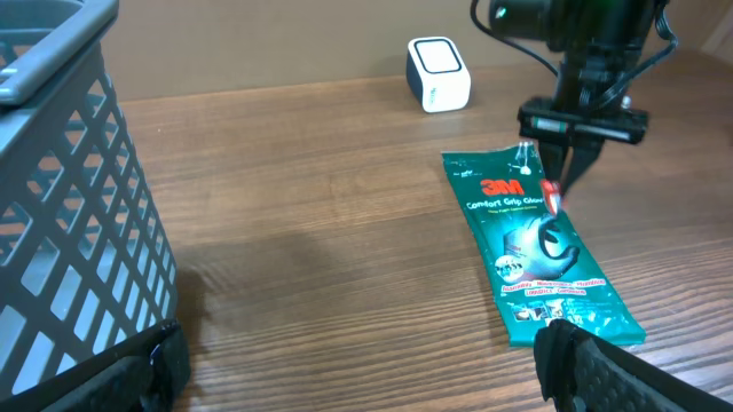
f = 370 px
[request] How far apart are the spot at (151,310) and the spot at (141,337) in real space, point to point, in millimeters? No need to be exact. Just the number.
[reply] 247
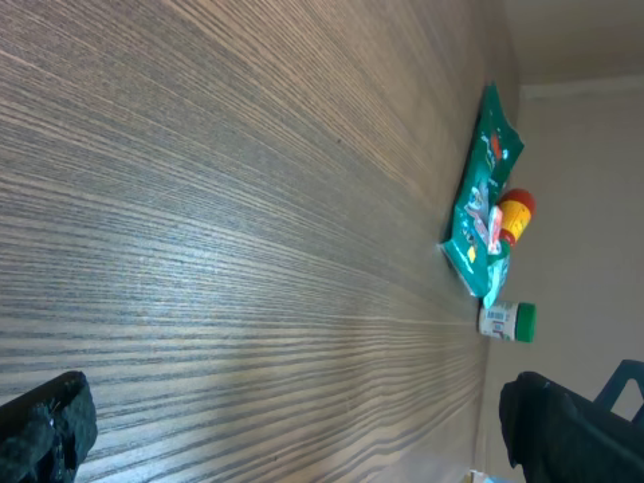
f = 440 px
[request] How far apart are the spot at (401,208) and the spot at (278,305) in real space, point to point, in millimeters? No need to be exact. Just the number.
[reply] 193
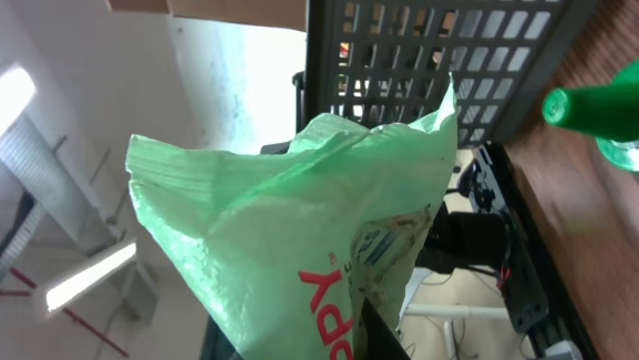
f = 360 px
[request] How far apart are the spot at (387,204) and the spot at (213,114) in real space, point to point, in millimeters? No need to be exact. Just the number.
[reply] 2673
